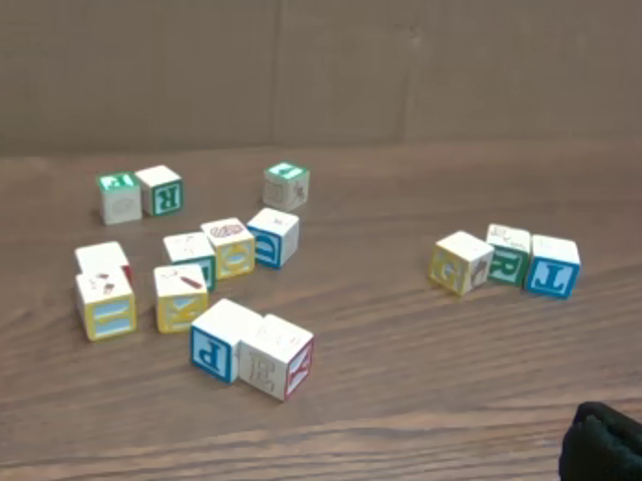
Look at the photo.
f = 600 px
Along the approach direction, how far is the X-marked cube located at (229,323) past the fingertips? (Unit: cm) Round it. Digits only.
21
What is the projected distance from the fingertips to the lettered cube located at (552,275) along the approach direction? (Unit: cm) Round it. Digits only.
29
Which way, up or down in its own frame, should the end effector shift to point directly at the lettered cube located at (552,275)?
down
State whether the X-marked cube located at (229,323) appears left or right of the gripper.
left
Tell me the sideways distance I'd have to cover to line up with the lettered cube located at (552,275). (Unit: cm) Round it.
21 to the right
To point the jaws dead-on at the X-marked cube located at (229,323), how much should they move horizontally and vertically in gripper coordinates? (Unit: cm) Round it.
1 to the left, 13 down
